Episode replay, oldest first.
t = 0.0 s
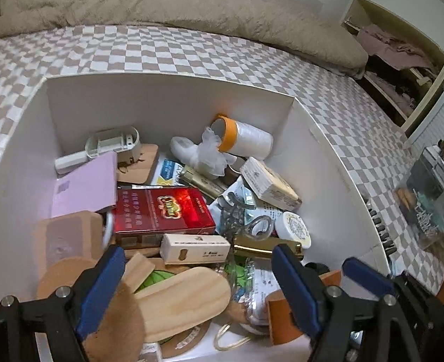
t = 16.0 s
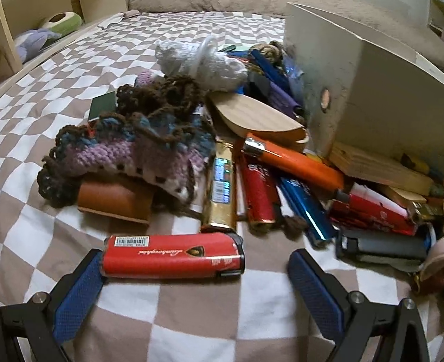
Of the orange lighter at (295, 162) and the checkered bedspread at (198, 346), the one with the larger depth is the orange lighter.
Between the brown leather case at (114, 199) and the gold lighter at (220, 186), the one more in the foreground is the brown leather case.
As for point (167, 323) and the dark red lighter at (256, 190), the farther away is the dark red lighter at (256, 190).
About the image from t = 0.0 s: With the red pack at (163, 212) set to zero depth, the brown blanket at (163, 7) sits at 0.421 metres.
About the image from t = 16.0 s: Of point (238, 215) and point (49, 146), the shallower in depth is point (238, 215).
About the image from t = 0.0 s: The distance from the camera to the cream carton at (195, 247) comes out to 0.164 metres.
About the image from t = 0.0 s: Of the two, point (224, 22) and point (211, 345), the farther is point (224, 22).
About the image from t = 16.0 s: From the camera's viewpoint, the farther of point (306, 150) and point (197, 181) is point (306, 150).
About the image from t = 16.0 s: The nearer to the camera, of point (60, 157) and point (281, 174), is point (60, 157).
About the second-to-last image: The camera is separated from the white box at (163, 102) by 0.223 metres.
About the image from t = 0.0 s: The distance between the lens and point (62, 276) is 0.116 metres.
